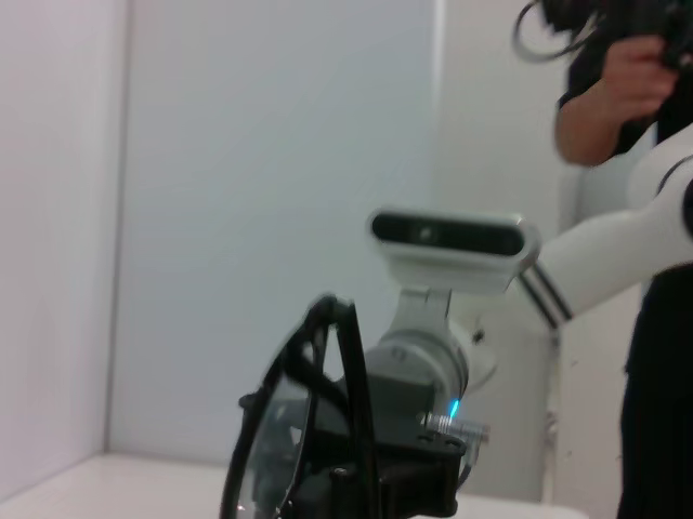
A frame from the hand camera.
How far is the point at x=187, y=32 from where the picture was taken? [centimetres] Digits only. 84.6
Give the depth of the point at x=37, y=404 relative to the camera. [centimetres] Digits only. 69.9
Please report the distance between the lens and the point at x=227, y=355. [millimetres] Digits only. 830
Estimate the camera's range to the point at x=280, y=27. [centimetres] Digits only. 83.6
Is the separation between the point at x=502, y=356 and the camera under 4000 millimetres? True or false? true
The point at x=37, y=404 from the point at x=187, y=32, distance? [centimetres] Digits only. 48.3
